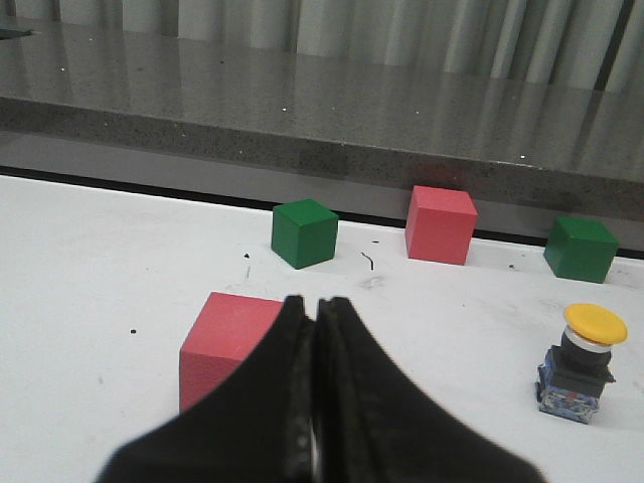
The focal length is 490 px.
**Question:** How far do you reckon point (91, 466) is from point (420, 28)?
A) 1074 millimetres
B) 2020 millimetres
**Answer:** A)

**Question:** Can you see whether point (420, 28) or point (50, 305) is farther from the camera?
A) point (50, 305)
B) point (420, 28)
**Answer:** B)

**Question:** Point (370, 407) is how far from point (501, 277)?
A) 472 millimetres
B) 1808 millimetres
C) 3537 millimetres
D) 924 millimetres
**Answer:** A)

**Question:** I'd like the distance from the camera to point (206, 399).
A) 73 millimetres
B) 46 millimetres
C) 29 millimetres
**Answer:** A)

